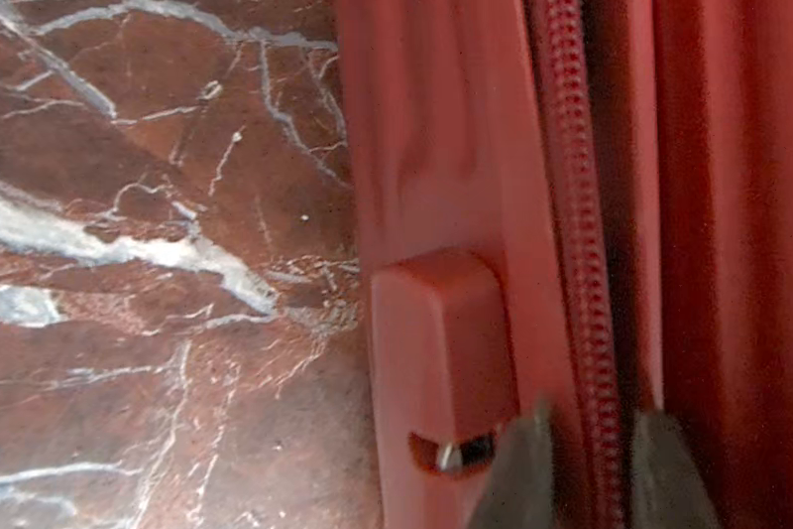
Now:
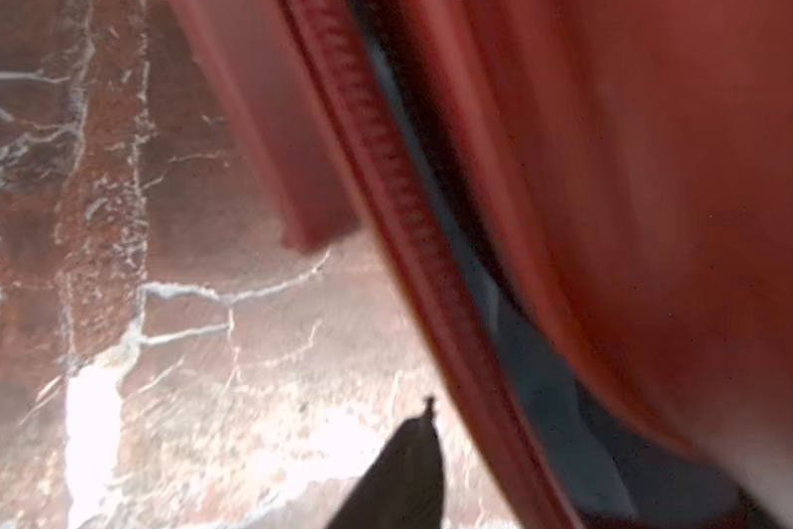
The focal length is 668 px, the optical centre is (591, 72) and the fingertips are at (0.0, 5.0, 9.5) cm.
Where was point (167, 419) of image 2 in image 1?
out of view
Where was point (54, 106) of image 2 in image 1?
[118, 500]
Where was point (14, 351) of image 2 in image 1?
out of view
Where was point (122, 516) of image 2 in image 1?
out of view
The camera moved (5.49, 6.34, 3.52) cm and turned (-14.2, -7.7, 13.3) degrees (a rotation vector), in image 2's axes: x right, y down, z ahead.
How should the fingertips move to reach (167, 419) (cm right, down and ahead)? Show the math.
Match in image 1: out of view, so can't triangulate
Depth by eye ~ 16.2 cm
Right of the camera ~ -10.3 cm
Down from the camera ~ 7.9 cm
From the fingertips = (right, down, depth) - fingertips = (-10.3, 7.9, 16.2) - (0.0, 5.0, 9.5) = (-10.3, 2.9, 6.7) cm
Between the fingers? no
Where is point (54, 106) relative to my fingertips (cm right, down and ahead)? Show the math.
Match in image 1: (118, 500)
Lens distortion: small
Without the rotation = (118, 500) rotated by (14.2, 7.7, -13.3) degrees = (359, 343)
Disparity in x = 359 - 54 = 305 px
Pixels from centre = 359 - 591 = -232 px
Depth = (focal length * move right - pixels from centre * move ahead) / disparity = (668 * 5.49 - (-232) * 3.52) / 305 = (3667.32 - (-816.64)) / 305 = 4483.96 / 305 = 14.7 cm
Right of the camera = (x - centre x) * depth / focal length = (54 - 591) * 14.7 / 668 = -11.8 cm
Down from the camera = (y - centre y) * depth / focal length = (106 - 72) * 14.7 / 668 = 0.7 cm
From the fingertips = (right, down, depth) - fingertips = (-11.8, 0.7, 14.7) - (0.0, 5.0, 9.5) = (-11.8, -4.3, 5.2) cm
Between the fingers? no
